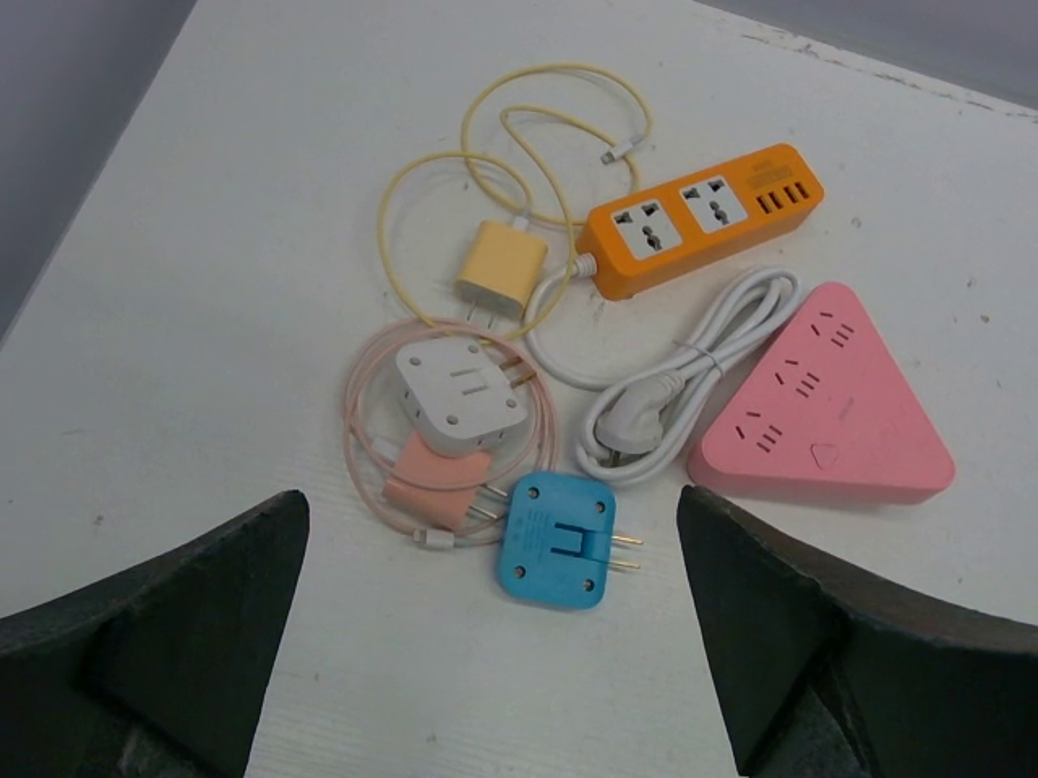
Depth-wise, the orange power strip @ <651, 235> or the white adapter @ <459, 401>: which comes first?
white adapter

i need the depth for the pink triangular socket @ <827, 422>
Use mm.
336

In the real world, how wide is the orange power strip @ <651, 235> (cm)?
5.4

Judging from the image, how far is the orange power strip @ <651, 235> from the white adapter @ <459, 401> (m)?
0.153

